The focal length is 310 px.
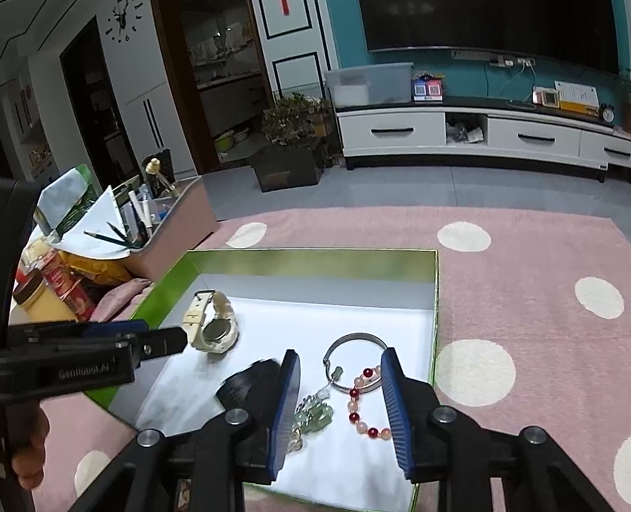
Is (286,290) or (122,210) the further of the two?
(122,210)

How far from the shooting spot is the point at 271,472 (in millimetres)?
62

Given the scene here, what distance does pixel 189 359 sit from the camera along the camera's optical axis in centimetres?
29.8

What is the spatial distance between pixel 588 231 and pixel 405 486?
42.0 cm

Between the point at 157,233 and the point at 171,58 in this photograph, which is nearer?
the point at 157,233

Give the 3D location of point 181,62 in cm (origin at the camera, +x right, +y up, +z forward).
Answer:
(-119.2, 168.4, 208.6)

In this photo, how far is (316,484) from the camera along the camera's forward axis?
173mm

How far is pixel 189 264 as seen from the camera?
34.1 cm

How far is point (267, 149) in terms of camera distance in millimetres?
1814

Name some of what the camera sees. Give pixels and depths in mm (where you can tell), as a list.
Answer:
- bangle (353,355)
- cream watch (214,325): 307 mm
- bead bracelet (365,405)
- green charm (315,412): 217 mm
- black watch (252,383)

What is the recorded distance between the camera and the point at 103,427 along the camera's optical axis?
239 millimetres

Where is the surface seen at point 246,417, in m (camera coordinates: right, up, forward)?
(-0.020, -0.044, 0.075)

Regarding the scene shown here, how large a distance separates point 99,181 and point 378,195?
11.380 feet

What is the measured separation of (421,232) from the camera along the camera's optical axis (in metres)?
0.394

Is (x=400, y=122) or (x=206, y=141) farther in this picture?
(x=206, y=141)

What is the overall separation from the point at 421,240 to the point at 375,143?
1.430m

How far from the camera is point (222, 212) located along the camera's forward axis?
1737 millimetres

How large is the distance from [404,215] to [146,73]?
2.791 m
